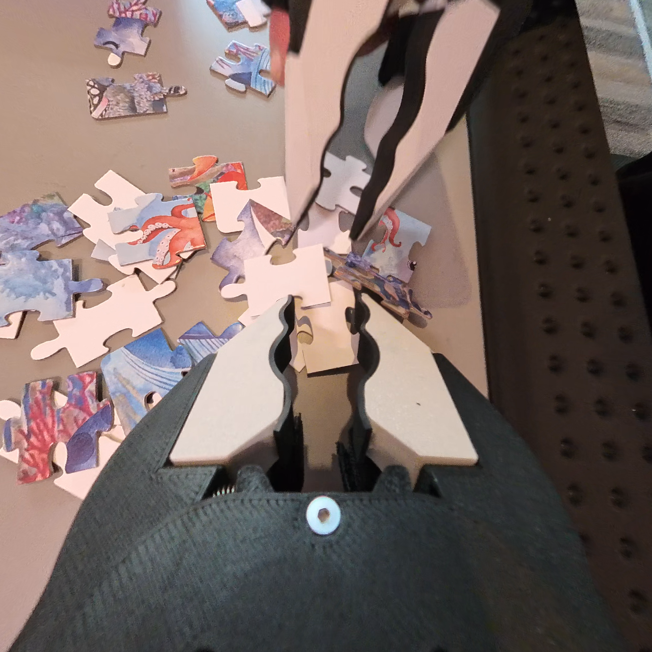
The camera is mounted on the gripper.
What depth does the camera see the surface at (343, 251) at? 17.5 cm.
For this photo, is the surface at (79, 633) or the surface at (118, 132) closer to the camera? The surface at (79, 633).
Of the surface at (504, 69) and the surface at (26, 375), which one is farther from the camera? The surface at (504, 69).
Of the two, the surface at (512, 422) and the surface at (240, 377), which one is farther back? The surface at (512, 422).
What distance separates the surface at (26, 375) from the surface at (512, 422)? 25.8 cm.
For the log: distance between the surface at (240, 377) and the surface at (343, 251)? 11.7 cm.
